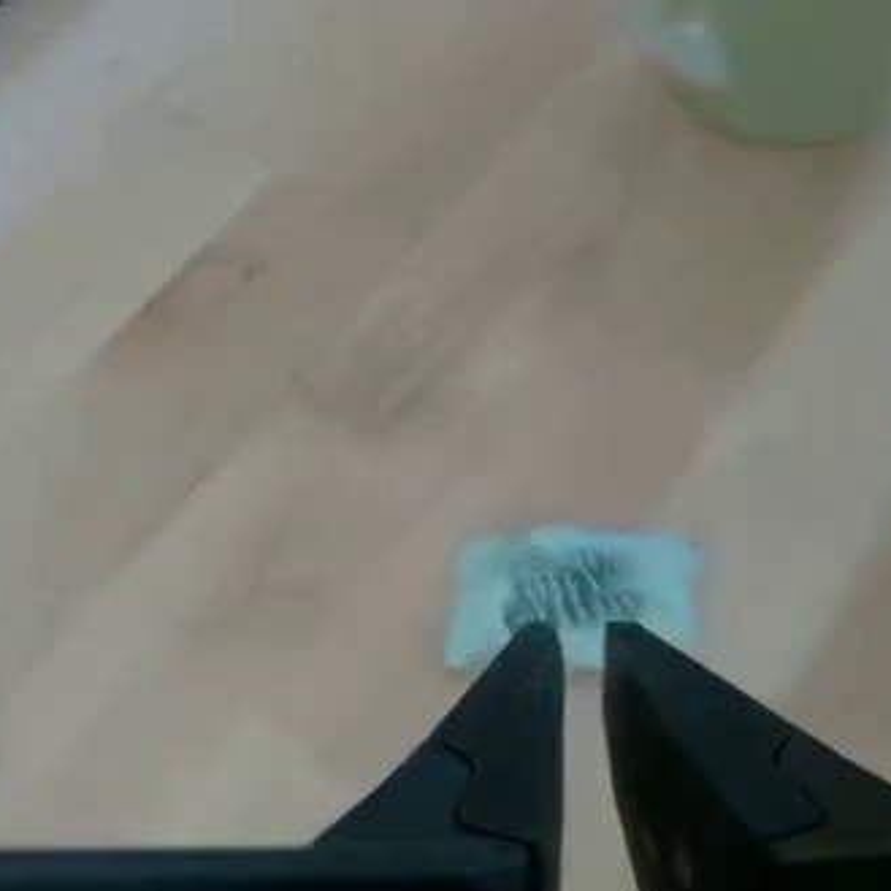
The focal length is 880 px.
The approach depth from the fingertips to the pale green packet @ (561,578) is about 4 inches.
